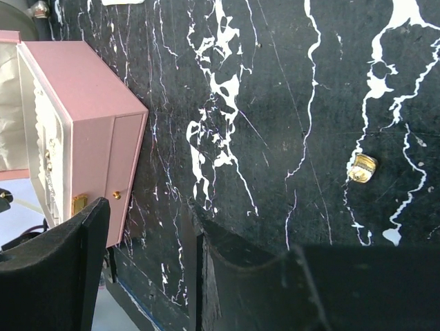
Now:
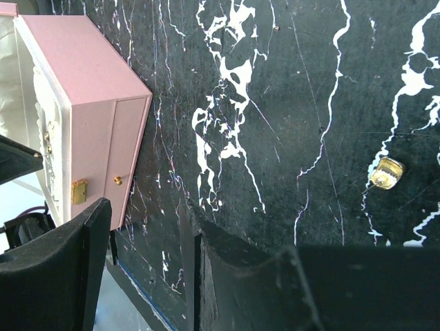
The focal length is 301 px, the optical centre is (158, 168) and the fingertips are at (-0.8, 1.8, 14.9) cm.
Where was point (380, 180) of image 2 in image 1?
[357, 175]
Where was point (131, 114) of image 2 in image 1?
[129, 130]
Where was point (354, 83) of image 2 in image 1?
[328, 90]
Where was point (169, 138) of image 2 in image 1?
[165, 151]
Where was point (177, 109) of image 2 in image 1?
[172, 123]
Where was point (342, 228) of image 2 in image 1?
[328, 224]
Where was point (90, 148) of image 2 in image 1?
[90, 163]
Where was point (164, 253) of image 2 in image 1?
[163, 265]
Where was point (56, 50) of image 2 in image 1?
[57, 72]
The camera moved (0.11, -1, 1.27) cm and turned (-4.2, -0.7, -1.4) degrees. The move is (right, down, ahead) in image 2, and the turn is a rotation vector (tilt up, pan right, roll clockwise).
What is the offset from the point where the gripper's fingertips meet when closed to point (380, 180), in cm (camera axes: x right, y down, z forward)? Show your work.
Match in image 1: (357, 175)
Lens distortion: small
Without the rotation = (357, 175) rotated by (4.2, 0.7, 1.4) degrees = (362, 158)
Shift in y = 158 - 180 = -22 px
Pixels from centre = 158 - 168 = -10 px
Depth = (focal length * move down - pixels from centre * move ahead) / shift = (301 * (-1) - (-10) * 1.27) / (-22) = (-301 - (-12.7)) / (-22) = -288.3 / (-22) = 13.1 cm
Right of the camera = (x - centre x) * depth / focal length = (380 - 158) * 13.1 / 301 = 9.7 cm
Down from the camera = (y - centre y) * depth / focal length = (180 - 168) * 13.1 / 301 = 0.5 cm
Offset = (right, down, depth) - fingertips = (9.7, 0.5, 13.1) - (-0.8, 1.8, 14.9) = (10.5, -1.3, -1.8) cm
Would the fingertips close on that exact spot? no
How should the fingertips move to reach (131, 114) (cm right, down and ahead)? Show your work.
Match in image 1: (129, 130)
Lens distortion: small
Without the rotation = (129, 130) rotated by (4.2, 0.7, 1.4) degrees = (134, 107)
Shift in y = 107 - 114 = -7 px, too small to triangulate
Depth by eye ~ 28.4 cm
Right of the camera = (x - centre x) * depth / focal length = (131 - 158) * 28.4 / 301 = -2.5 cm
Down from the camera = (y - centre y) * depth / focal length = (114 - 168) * 28.4 / 301 = -5.1 cm
Offset = (right, down, depth) - fingertips = (-2.5, -5.1, 28.4) - (-0.8, 1.8, 14.9) = (-1.7, -6.9, 13.5) cm
Would the fingertips close on that exact spot? no
